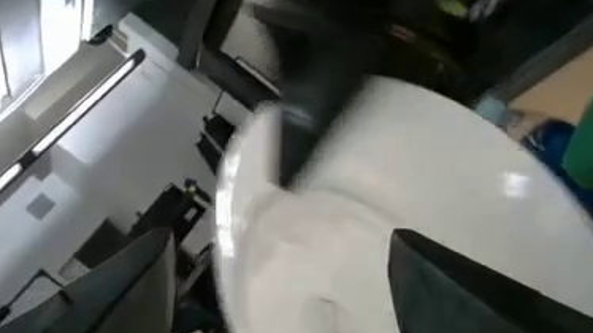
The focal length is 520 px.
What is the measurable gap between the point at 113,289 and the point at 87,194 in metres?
4.460

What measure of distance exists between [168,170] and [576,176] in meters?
4.141

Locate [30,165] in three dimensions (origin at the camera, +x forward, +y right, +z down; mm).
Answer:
(4008, -2202, -6)

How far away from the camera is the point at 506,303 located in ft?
0.242

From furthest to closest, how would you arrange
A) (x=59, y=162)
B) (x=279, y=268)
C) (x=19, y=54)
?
(x=59, y=162) > (x=19, y=54) > (x=279, y=268)

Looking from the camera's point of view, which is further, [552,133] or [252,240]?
[552,133]

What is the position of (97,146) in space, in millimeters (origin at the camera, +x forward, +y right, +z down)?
(4246, -1719, -171)

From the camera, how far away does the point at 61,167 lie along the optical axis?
4109mm

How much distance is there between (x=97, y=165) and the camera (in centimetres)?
422.7

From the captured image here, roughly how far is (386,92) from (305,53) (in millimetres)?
35

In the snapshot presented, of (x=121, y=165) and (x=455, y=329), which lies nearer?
(x=455, y=329)

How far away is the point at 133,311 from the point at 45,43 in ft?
13.196

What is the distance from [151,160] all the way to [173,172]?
21.9 centimetres

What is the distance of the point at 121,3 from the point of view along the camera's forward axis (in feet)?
12.996

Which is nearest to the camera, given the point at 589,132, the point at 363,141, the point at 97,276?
the point at 97,276

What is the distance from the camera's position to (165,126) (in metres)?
4.487

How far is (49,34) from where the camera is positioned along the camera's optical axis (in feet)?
11.527

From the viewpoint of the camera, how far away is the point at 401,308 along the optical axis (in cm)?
10.2

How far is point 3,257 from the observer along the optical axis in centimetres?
385.5

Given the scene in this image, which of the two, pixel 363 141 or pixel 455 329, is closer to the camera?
pixel 455 329

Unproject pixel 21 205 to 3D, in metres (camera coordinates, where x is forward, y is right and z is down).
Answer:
(3.950, -2.253, 0.320)

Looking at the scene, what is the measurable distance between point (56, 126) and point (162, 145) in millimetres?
915

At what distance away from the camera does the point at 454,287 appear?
8.2cm
